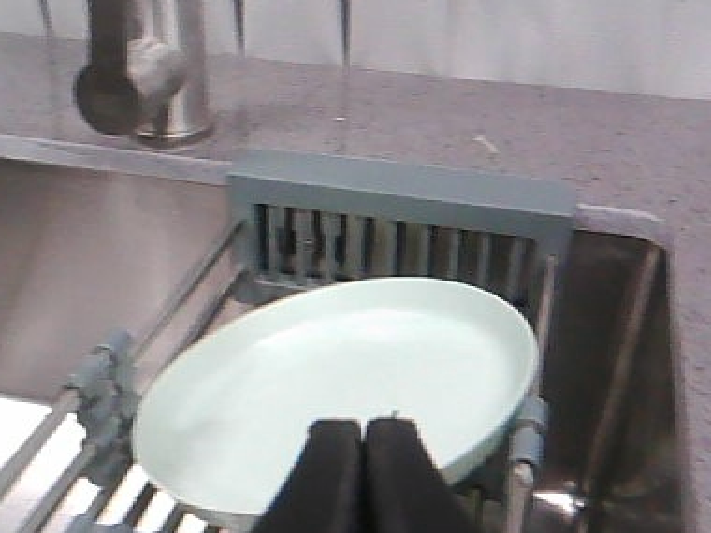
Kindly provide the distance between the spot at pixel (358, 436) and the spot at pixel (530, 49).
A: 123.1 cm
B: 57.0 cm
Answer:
B
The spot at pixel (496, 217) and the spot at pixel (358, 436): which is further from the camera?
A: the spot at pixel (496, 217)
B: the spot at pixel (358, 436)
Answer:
A
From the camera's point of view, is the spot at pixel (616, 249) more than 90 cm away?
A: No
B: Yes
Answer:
A
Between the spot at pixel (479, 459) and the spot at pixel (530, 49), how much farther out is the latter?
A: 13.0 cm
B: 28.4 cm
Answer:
B
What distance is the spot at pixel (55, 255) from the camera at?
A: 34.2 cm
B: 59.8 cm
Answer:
B
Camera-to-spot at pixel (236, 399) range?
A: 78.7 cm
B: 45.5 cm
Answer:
B
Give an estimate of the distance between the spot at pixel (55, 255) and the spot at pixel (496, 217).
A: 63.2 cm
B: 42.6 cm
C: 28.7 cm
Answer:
C
